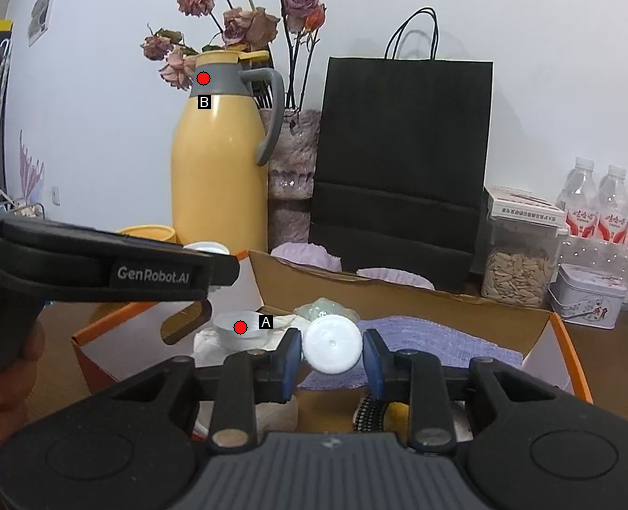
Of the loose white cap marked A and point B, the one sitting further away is point B.
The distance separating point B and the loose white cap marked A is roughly 33.9cm.
